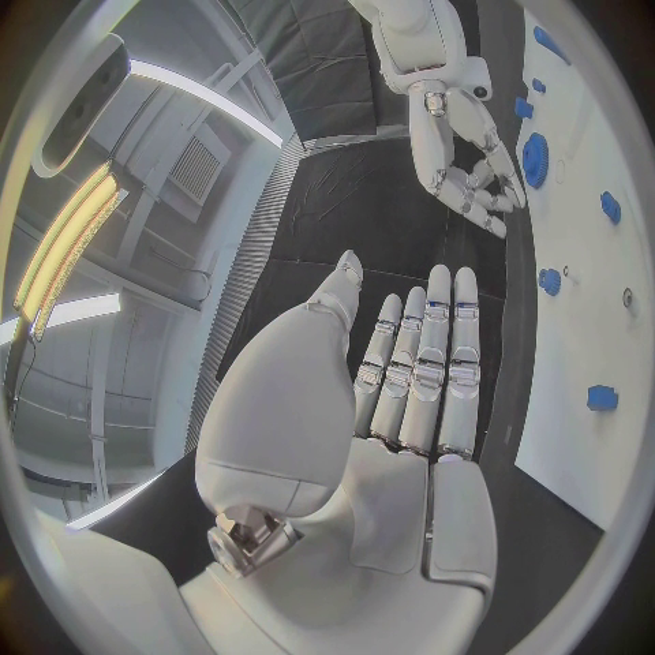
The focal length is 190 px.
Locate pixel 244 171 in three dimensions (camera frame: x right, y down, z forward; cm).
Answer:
(-95.2, -143.3, 165.3)

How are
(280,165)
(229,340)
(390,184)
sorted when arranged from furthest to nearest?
(280,165), (229,340), (390,184)

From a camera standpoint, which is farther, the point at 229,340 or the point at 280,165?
the point at 280,165

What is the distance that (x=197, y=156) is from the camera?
1261mm

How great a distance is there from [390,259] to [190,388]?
5.507 ft

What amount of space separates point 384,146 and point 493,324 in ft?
3.310

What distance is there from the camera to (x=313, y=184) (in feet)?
3.572

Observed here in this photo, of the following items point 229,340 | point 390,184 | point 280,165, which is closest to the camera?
point 390,184

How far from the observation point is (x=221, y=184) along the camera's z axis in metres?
1.613

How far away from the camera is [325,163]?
1094mm

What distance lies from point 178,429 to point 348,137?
2.416 m

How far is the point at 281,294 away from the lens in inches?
38.81

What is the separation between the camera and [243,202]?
1.533 m

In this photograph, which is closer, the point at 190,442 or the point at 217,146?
the point at 190,442

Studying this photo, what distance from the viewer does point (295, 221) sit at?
3.545 ft

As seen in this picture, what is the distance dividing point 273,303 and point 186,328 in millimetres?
1129

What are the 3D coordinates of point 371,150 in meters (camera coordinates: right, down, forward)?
(0.266, -0.902, 0.930)

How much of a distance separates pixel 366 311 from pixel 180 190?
6.582ft

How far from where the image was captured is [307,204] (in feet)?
3.494

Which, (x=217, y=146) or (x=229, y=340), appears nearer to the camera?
(x=229, y=340)

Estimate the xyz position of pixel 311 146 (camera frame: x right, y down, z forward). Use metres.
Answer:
(-0.147, -1.223, 1.240)

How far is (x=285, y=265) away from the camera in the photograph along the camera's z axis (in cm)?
102.5

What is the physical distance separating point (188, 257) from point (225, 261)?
602 mm
